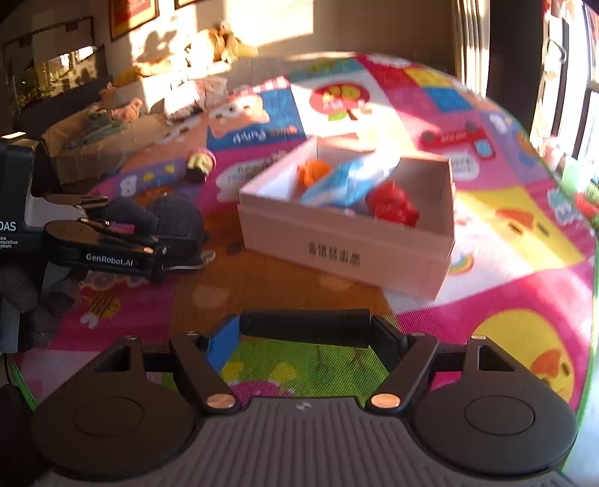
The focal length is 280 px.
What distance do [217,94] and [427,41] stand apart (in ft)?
3.477

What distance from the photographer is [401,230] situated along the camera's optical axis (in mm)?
207

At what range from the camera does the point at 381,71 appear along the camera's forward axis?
0.557 meters

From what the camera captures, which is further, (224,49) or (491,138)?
(224,49)

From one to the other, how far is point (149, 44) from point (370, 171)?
90.74 inches

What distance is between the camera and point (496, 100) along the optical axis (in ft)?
2.649

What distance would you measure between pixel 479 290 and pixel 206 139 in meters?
0.524

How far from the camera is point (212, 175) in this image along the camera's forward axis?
1.491ft

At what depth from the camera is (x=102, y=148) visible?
110.8 cm

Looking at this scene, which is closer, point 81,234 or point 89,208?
point 81,234

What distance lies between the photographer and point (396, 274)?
0.231 m

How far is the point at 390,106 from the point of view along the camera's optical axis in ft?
1.664

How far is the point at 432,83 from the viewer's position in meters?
0.520

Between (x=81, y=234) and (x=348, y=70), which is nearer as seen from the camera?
(x=81, y=234)

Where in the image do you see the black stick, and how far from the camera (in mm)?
[305, 323], 131 mm

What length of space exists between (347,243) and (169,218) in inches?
6.34

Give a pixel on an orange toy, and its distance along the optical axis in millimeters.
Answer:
(312, 172), 370 millimeters

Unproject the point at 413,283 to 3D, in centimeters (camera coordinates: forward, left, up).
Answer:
(22.9, -9.6, -2.6)

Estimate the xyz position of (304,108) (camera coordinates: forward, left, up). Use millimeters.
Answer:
(540, -2, 308)

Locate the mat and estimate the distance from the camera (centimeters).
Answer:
(505, 285), 23.7 centimeters
